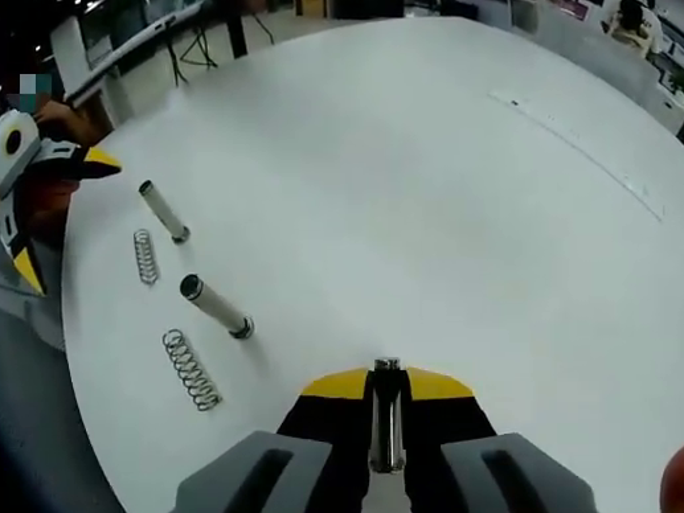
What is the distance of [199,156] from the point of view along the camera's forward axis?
26.3 centimetres

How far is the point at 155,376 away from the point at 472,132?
1.135ft

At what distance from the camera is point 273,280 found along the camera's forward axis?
0.175 metres

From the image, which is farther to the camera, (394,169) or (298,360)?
(394,169)

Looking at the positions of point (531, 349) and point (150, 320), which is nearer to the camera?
point (531, 349)

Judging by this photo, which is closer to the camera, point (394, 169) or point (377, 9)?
point (394, 169)

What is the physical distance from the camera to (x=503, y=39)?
20.40 inches

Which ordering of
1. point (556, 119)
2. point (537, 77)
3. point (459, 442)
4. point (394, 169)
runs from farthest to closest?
1. point (537, 77)
2. point (556, 119)
3. point (394, 169)
4. point (459, 442)

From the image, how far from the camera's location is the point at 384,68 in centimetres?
35.0

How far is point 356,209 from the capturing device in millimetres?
200

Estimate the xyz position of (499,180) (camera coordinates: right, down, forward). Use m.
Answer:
(0.133, -0.065, 0.206)

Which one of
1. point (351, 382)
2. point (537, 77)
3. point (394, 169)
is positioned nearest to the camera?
point (351, 382)

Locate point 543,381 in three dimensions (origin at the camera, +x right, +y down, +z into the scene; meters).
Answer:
(0.114, 0.075, 0.121)

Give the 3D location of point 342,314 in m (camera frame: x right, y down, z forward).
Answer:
(0.000, 0.033, 0.160)

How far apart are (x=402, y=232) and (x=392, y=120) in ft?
0.474

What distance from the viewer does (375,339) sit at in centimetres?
15.0

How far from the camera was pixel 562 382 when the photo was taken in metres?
0.117

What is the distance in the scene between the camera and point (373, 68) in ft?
1.151

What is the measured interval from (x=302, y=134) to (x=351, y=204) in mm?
111

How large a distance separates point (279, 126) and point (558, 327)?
0.309 meters

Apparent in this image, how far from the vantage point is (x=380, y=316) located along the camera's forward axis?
0.513 feet

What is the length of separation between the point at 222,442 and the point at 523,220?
0.254 meters

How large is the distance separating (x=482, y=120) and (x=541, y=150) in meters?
0.075
